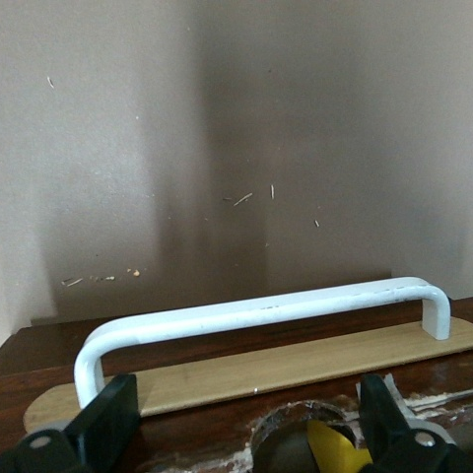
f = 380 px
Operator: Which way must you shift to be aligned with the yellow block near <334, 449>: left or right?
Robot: Hmm, right.
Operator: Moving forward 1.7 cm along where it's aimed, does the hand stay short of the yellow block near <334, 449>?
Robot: No
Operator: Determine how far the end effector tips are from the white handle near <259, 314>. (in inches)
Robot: My estimate: 1.3 in.
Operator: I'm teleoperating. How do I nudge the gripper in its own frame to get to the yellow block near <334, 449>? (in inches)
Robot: It's 1.5 in right, 1.4 in down and 0.3 in forward.
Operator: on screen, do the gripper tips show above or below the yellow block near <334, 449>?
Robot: The gripper tips appear above the yellow block near <334, 449> in the picture.
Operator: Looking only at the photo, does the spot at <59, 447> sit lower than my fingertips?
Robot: Yes.
